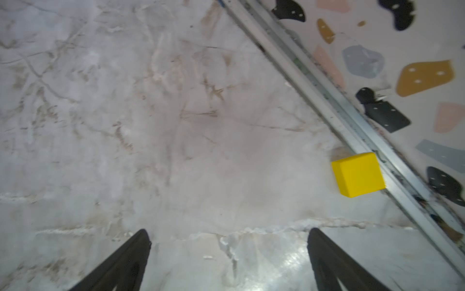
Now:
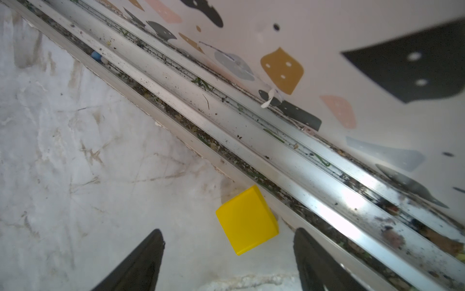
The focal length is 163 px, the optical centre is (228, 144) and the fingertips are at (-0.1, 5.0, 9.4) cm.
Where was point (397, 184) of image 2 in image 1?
[431, 186]
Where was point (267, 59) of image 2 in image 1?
[419, 65]
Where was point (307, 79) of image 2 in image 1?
[446, 88]
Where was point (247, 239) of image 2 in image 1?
[362, 187]
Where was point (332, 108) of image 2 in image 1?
[442, 114]
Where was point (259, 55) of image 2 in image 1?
[412, 61]
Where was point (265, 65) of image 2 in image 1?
[408, 69]
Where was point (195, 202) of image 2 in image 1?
[307, 154]
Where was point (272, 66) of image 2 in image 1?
[416, 71]
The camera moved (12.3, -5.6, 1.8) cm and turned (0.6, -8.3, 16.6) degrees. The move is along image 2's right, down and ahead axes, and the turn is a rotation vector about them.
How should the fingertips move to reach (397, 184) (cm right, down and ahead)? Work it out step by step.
In image 1: (431, 186)
Lens distortion: small
With the camera's turn undone = (431, 186) rotated by (-0.6, 8.3, -16.6) degrees = (511, 120)
Shift in x = 511 − 397 = 114 px
Pixels from centre = 511 − 228 = 283 px
Depth = (focal length × move right − pixels from centre × move ahead) ÷ shift = (163 × 12.3 − 283 × 1.8) ÷ 114 = (2004.9 − 509.4) ÷ 114 = 1495.5 ÷ 114 = 13.1 cm
Right of the camera = (x − centre x) × depth ÷ focal length = (397 − 228) × 13.1 ÷ 163 = 13.6 cm
Down from the camera = (y − centre y) × depth ÷ focal length = (184 − 144) × 13.1 ÷ 163 = 3.2 cm
From the fingertips = (right, down, depth) − fingertips = (13.6, 3.2, 13.1) − (-0.1, 5.0, 9.4) = (13.7, -1.8, 3.7) cm
Between the fingers? no
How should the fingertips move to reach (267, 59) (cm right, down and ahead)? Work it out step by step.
In image 1: (419, 65)
Lens distortion: small
With the camera's turn undone = (419, 65) rotated by (-0.6, 8.3, -16.6) degrees = (445, -13)
Shift in x = 445 − 267 = 178 px
Pixels from centre = 445 − 228 = 217 px
Depth = (focal length × move right − pixels from centre × move ahead) ÷ shift = (163 × 12.3 − 217 × 1.8) ÷ 178 = (2004.9 − 390.6) ÷ 178 = 1614.3 ÷ 178 = 9.1 cm
Right of the camera ≈ 2.1 cm
Down from the camera ≈ -4.4 cm
From the fingertips = (right, down, depth) − fingertips = (2.1, -4.4, 9.1) − (-0.1, 5.0, 9.4) = (2.2, -9.4, -0.3) cm
Between the fingers? no
